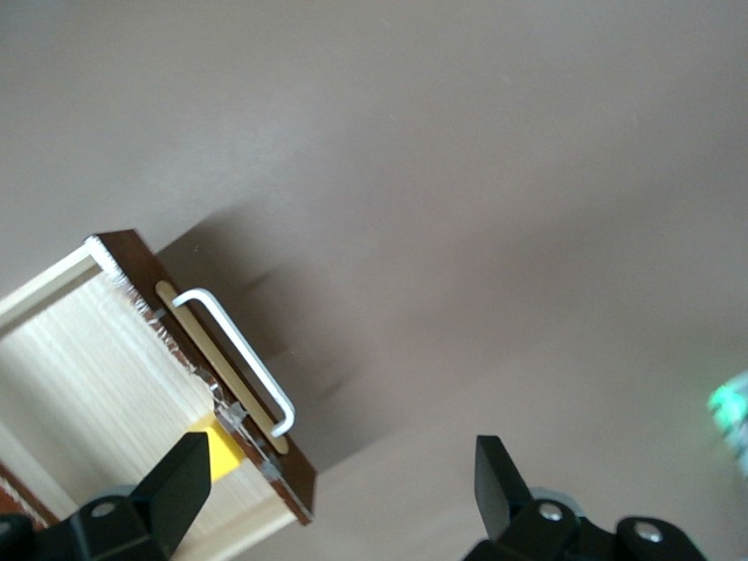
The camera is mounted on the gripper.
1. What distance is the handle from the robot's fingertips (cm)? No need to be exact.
29
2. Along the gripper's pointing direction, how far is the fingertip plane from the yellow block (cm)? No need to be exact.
25
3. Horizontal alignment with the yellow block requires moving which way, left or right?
left
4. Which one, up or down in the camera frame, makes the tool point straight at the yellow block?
down
